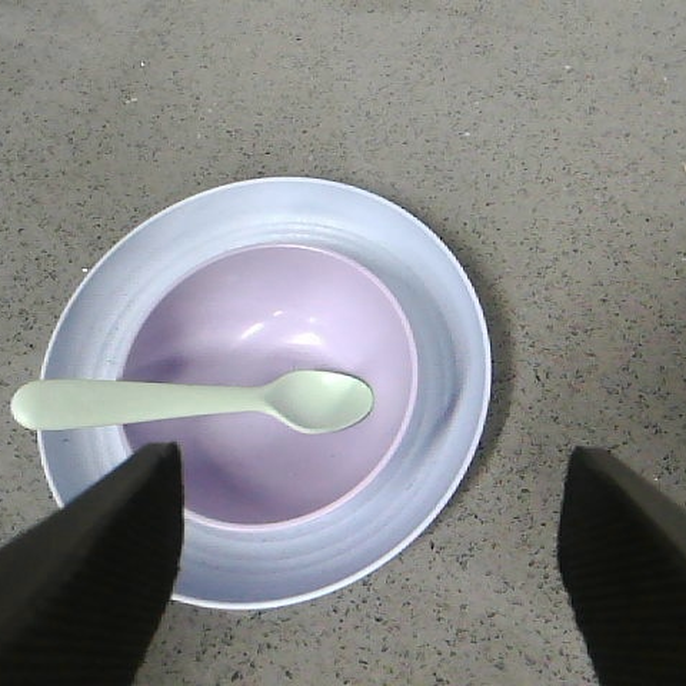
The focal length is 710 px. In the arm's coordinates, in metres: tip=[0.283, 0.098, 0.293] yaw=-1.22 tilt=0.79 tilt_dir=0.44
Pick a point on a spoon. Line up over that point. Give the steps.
Spoon: pixel (313, 400)
Where the gripper would land: (410, 583)
Gap right in the image ≈ -0.045 m
Gap up in the image ≈ 0.081 m
Image right, in the arm's axes = (cos(yaw), sin(yaw)) = (cos(-1.22), sin(-1.22)) = (0.344, -0.939)
Image up, in the arm's axes = (-sin(yaw), cos(yaw)) = (0.939, 0.344)
Move = gap right * image right + gap up * image up = -0.045 * (0.344, -0.939) + 0.081 * (0.939, 0.344) = (0.061, 0.070) m
New position = tip + move = (0.283, 0.098) + (0.061, 0.070) = (0.344, 0.168) m
Distance to move = sqrt(0.061^2 + 0.070^2) = 0.093 m
Lined up already (within 0.02 m)? 0.093 >= 0.02, so no
